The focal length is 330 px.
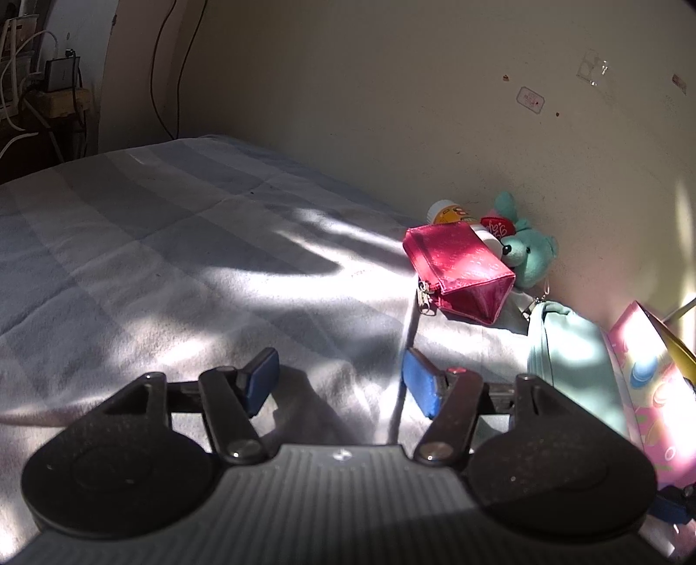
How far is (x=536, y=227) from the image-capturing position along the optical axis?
1.217ft

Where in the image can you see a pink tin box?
[653,391]

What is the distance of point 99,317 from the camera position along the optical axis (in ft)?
0.468

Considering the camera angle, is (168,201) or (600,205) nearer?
(168,201)

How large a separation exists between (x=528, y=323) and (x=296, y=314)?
0.790ft

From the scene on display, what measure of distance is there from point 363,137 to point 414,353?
1.127 feet

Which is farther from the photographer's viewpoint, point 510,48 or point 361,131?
point 361,131

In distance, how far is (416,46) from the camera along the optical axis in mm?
321

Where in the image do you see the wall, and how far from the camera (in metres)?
[435,108], 0.354 metres

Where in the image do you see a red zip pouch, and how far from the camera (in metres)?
[460, 273], 0.245 metres

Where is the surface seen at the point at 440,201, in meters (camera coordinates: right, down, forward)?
(0.126, -0.098, 0.386)

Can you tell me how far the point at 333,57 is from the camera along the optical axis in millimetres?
363

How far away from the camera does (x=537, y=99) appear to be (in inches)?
11.66

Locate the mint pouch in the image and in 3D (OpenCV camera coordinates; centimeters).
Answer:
(570, 356), at (19.7, 6.5, 22.0)

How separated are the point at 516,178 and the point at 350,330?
0.310 metres

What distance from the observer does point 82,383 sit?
111mm

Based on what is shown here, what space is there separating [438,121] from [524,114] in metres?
0.113

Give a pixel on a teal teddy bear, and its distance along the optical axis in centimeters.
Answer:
[528, 257], 33.1 centimeters

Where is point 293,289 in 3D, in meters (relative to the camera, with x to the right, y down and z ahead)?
(-0.031, 0.006, 0.218)

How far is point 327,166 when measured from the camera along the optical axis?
44.3 centimetres

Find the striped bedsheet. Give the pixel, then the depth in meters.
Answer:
[152, 243], 0.207 meters

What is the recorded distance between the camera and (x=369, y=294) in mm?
240

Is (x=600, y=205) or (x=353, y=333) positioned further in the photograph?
(x=600, y=205)
